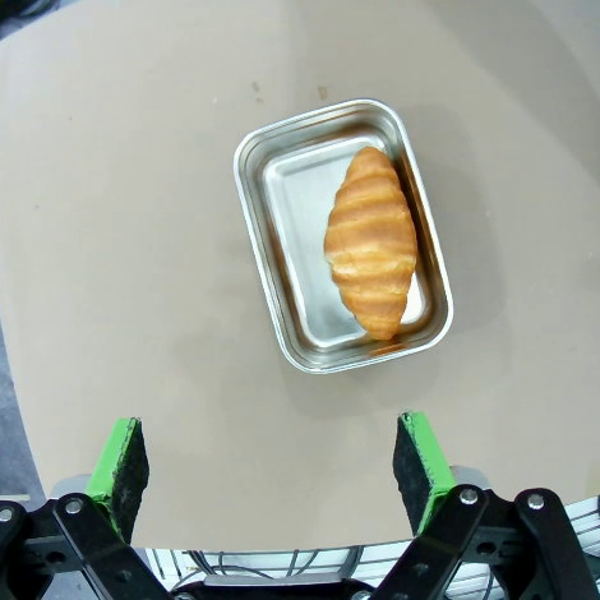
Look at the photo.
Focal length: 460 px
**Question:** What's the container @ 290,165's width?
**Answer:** 128mm

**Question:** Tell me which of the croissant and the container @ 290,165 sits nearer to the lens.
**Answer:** the croissant

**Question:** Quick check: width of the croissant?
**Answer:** 69mm

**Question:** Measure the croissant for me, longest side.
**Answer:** 129mm

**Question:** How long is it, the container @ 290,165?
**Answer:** 190mm

